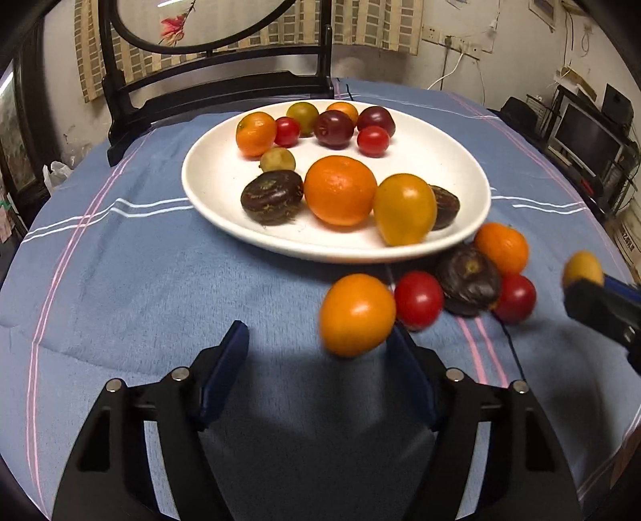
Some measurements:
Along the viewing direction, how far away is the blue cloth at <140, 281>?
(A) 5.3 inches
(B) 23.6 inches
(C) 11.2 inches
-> A
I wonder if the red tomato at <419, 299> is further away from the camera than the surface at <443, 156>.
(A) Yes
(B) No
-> B
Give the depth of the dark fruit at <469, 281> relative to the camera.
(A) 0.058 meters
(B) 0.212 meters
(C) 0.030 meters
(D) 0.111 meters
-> D
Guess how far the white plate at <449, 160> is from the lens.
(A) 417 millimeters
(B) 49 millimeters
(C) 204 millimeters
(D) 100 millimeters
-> C
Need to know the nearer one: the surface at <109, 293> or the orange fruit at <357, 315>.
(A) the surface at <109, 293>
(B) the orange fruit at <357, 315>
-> B
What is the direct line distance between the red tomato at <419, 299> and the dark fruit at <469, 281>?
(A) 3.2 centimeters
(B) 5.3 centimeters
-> A
